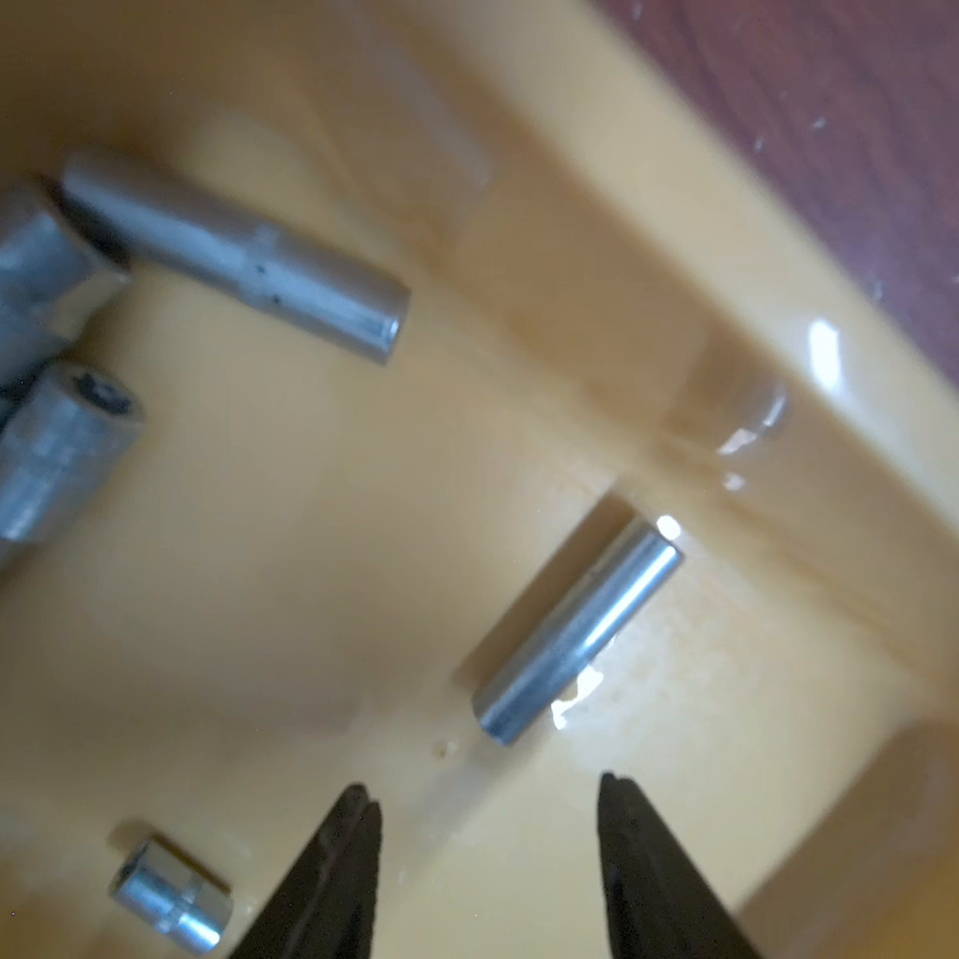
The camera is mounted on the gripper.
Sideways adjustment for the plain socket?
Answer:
15 millimeters to the right
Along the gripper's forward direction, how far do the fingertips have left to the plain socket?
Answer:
18 millimeters
